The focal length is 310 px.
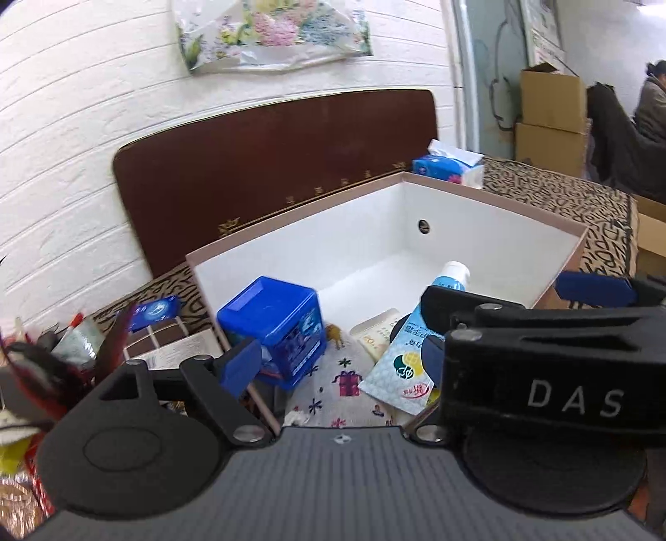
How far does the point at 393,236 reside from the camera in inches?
16.05

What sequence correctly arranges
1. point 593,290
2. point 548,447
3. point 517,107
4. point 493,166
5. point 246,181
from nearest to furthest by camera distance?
1. point 548,447
2. point 593,290
3. point 246,181
4. point 493,166
5. point 517,107

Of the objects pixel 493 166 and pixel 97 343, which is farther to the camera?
pixel 493 166

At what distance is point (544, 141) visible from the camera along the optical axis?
3.647 ft

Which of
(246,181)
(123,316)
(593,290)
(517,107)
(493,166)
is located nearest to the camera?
(593,290)

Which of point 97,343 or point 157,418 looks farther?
point 97,343

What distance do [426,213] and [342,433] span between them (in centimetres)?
35.1

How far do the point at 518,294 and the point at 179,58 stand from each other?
0.616 metres

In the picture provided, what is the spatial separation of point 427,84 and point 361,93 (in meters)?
0.312

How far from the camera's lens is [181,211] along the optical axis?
47.7 cm

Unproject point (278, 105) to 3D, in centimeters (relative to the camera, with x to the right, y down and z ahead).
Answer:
(-12.2, -30.8, 51.9)

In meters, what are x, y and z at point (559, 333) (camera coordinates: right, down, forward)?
(0.045, 0.013, 0.052)

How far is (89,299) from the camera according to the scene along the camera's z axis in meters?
0.412

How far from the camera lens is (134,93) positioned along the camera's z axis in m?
0.361

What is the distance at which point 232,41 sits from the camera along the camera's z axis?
0.393 meters

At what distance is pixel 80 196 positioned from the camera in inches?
14.14

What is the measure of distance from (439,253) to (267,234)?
0.218m

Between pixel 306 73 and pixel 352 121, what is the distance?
152mm

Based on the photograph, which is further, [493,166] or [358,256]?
[493,166]

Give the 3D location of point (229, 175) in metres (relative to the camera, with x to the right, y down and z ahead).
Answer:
(-0.202, -0.167, 0.513)

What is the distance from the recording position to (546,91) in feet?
3.188

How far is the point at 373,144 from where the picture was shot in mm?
692

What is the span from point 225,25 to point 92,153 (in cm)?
30.3
